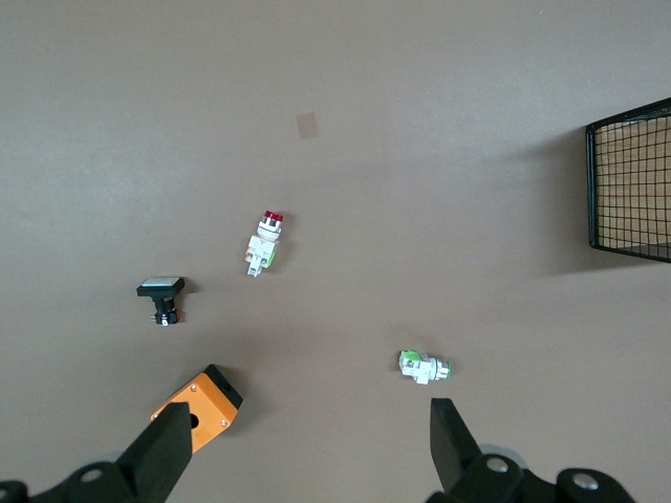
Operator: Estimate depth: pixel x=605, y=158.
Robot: 507 millimetres
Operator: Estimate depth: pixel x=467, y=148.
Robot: 514 millimetres
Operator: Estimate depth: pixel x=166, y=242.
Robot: 542 millimetres
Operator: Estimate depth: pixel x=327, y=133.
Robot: 515 millimetres
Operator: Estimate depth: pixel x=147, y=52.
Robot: 505 millimetres
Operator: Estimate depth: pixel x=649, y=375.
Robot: 554 millimetres
